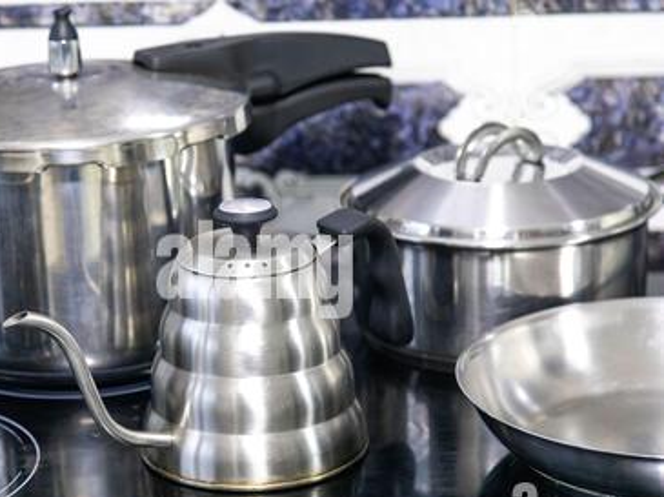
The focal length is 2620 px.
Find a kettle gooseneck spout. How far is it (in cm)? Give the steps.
Pixel: (88, 381)
Opposite edges: (24, 312), (146, 446)
Apparent span = sqrt((146 - 24)^2 + (446 - 312)^2) = 181 px
True span ≈ 11.4 cm
Depth = focal length * true span / apparent span = 2620 * 11.4 / 181 = 165.0 cm
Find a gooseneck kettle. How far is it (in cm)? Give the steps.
Pixel: (255, 355)
Opposite edges: (146, 461), (382, 224)
Apparent span = sqrt((382 - 146)^2 + (461 - 224)^2) = 334 px
True span ≈ 21.0 cm
Depth = focal length * true span / apparent span = 2620 * 21.0 / 334 = 164.7 cm
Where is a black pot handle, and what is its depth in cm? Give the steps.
Pixel: (268, 60)
Opposite edges: (135, 62), (390, 57)
Apparent span = sqrt((390 - 135)^2 + (62 - 57)^2) = 255 px
True span ≈ 18.7 cm
Depth = focal length * true span / apparent span = 2620 * 18.7 / 255 = 192.1 cm
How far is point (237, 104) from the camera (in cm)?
179.0
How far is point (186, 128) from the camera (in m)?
1.740
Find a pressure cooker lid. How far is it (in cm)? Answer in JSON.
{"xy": [60, 115], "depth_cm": 174.2}
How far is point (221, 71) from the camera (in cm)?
188.8
